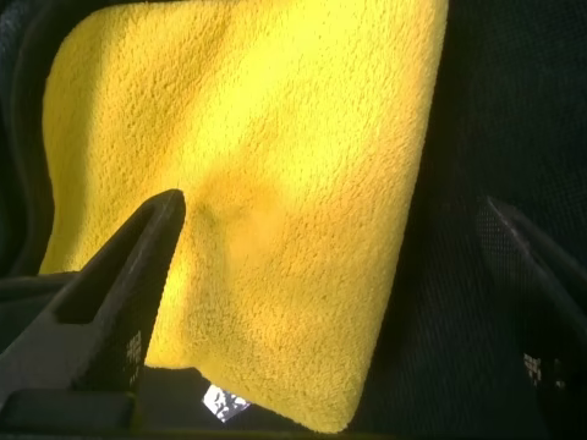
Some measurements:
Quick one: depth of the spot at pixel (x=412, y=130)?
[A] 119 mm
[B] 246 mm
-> A
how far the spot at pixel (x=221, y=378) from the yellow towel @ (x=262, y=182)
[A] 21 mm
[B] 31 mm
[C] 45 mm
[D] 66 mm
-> D
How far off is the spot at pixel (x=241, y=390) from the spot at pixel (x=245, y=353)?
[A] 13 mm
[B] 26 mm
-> A
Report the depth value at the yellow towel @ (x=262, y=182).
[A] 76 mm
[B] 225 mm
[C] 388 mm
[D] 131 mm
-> D
